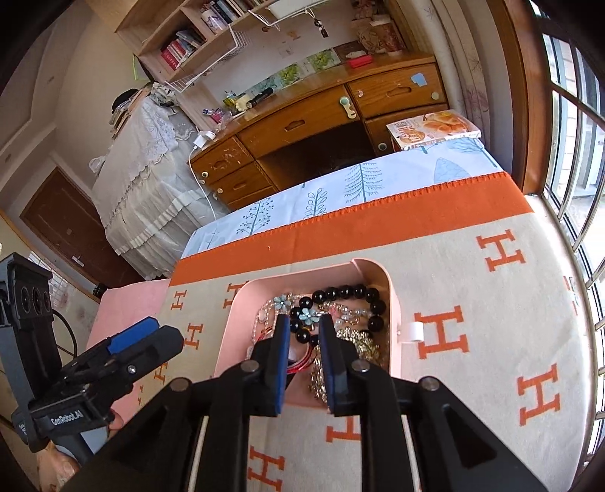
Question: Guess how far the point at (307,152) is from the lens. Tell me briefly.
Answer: The range from the camera to the point at (307,152) is 106.2 cm.

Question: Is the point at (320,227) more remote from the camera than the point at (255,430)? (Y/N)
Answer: Y

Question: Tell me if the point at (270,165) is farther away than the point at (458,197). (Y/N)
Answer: Y

